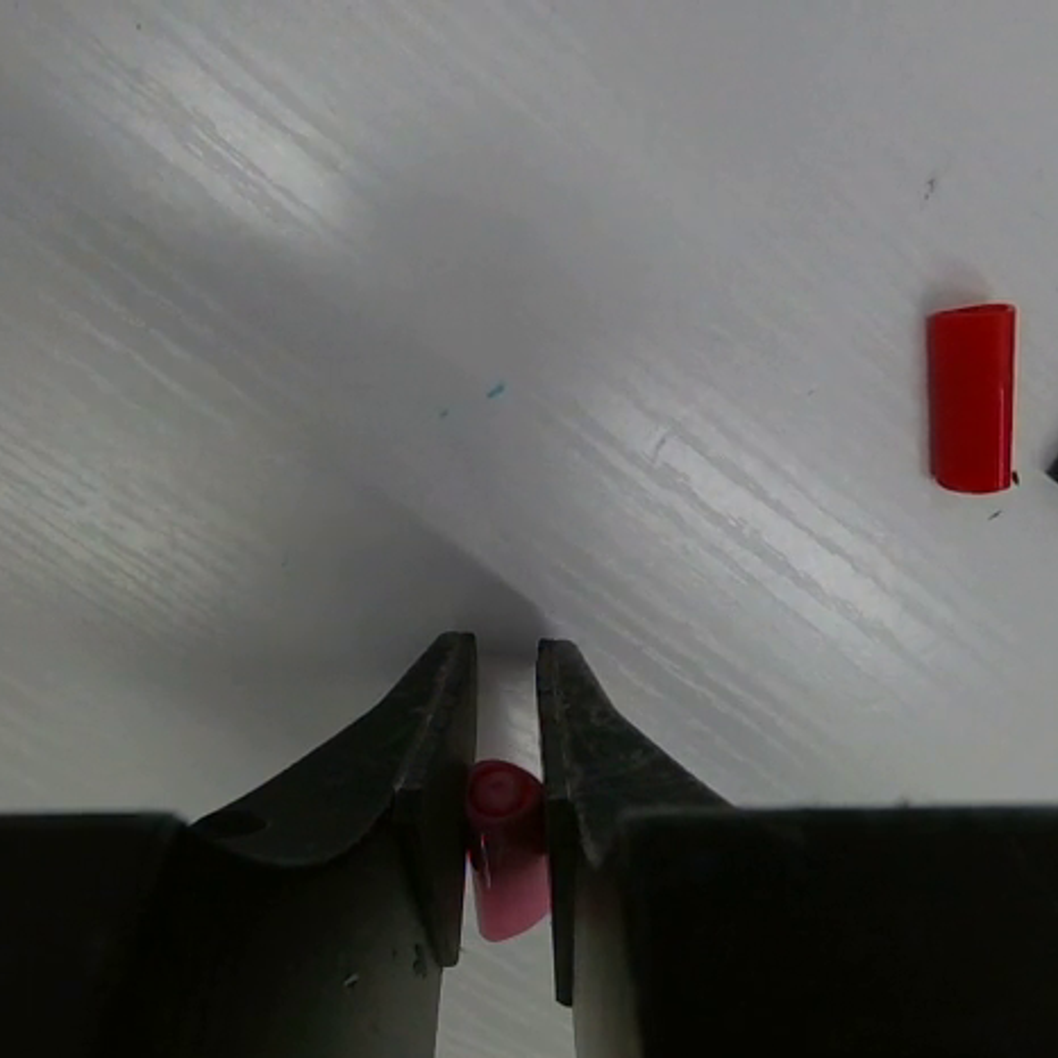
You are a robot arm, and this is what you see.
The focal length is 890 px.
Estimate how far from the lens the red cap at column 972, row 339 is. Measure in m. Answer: 0.141 m
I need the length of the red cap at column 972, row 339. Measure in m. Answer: 0.030 m
